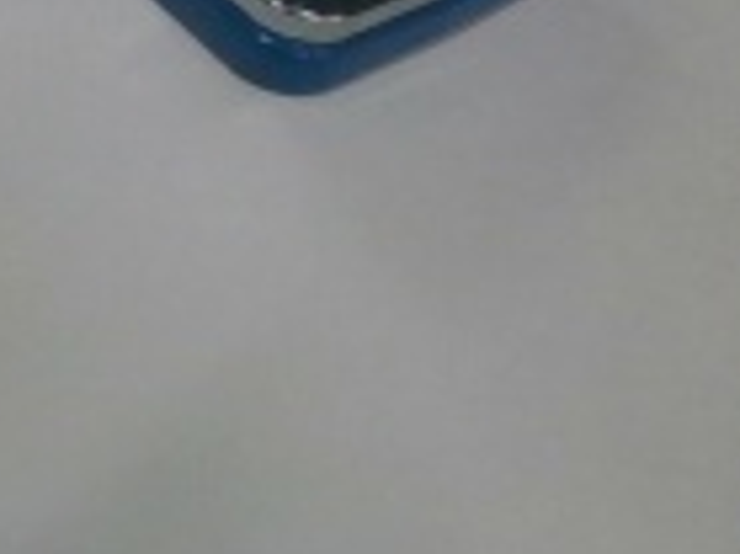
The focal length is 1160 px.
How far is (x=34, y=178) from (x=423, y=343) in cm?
7.4

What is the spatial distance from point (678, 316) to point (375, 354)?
65 millimetres

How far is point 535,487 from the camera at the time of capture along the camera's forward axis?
193mm

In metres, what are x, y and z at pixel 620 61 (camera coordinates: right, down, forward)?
(0.056, -0.050, 0.283)

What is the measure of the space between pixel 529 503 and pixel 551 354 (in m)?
0.033

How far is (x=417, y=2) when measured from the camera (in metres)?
0.253

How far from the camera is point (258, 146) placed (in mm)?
224

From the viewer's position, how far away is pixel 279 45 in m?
0.232

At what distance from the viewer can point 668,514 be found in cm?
19.9

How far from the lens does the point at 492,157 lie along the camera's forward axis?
0.803 ft

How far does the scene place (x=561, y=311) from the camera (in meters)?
0.222

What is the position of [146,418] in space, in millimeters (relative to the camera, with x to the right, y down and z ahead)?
(-35, 22, 175)

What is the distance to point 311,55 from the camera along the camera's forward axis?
23.5cm

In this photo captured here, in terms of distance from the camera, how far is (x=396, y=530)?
0.584 ft

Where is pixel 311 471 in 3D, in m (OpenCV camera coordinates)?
(-0.010, 0.030, 0.180)

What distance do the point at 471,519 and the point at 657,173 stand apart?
105mm
